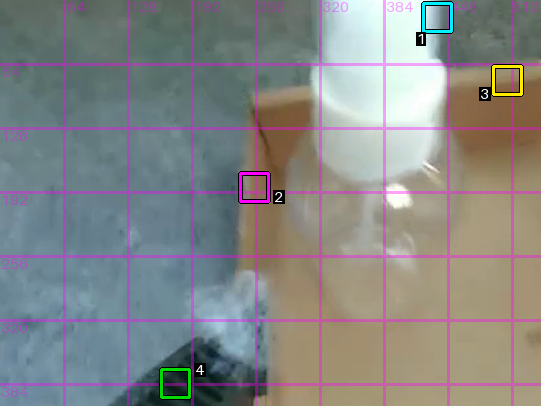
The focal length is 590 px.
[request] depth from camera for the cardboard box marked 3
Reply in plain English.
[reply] The camera is separated from the cardboard box marked 3 by 17.9 cm.
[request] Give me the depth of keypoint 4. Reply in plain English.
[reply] Keypoint 4 is at a depth of 10.1 cm.
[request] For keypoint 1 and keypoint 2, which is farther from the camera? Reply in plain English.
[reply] Of the two, keypoint 1 and keypoint 2, the farther is keypoint 1.
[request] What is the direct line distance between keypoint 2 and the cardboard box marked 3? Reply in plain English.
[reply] From keypoint 2 to the cardboard box marked 3 it is 8.7 cm.
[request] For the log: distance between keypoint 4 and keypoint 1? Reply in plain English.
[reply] The segment joining keypoint 4 and keypoint 1 has a length of 19.3 cm.
